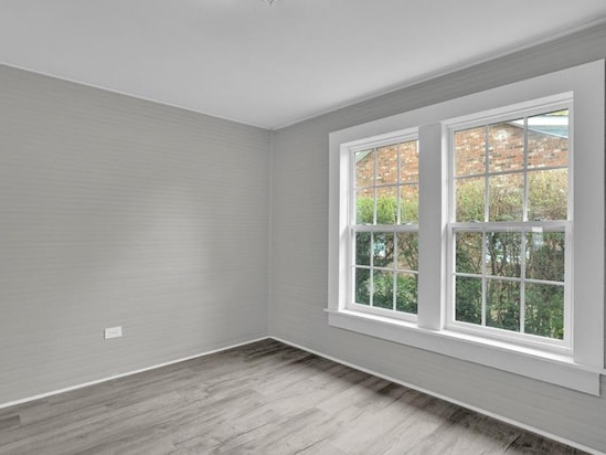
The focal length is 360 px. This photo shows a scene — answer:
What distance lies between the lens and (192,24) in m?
2.22

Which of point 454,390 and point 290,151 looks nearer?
point 454,390

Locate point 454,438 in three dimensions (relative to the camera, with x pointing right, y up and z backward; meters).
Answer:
(0.98, -1.37, -2.35)

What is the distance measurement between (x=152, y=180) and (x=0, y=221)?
123cm

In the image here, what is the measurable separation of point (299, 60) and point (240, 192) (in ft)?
6.16

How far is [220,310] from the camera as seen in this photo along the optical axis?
4002mm

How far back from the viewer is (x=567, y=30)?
2303 mm

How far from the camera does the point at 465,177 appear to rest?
2899mm

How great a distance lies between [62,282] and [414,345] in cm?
300

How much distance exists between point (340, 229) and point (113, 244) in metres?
2.18

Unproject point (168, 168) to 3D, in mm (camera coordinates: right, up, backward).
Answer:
(-1367, 598, -3597)

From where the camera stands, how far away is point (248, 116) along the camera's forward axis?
13.1 feet

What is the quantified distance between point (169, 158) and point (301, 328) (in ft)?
7.66

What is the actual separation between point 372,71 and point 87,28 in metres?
2.02

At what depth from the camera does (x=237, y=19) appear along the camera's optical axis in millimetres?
2173

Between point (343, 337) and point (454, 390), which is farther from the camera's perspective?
point (343, 337)

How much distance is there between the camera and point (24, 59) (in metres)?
2.62

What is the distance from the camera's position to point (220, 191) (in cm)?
401

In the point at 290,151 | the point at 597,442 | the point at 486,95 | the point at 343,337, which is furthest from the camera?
the point at 290,151

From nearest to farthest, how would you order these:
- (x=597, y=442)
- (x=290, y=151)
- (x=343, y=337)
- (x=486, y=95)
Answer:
1. (x=597, y=442)
2. (x=486, y=95)
3. (x=343, y=337)
4. (x=290, y=151)

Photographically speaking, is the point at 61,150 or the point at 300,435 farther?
the point at 61,150

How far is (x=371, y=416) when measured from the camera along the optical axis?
2.61m

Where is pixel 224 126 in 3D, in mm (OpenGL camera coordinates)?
(-894, 1147, -4050)
